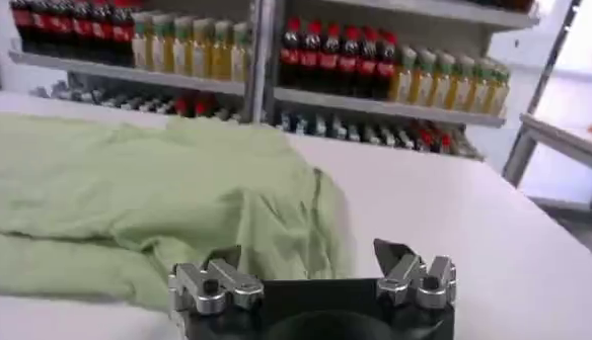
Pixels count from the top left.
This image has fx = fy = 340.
The spot at pixel (164, 337) lies at roughly 199 millimeters from the camera.
The z-distance from the camera to the spot at pixel (477, 204) is 423 millimeters.
The real-world distance between the spot at pixel (477, 204) and the spot at pixel (573, 162) is approximately 2152 millimeters.
In this image, the depth of the spot at pixel (491, 45) is roughly 1526 millimeters.
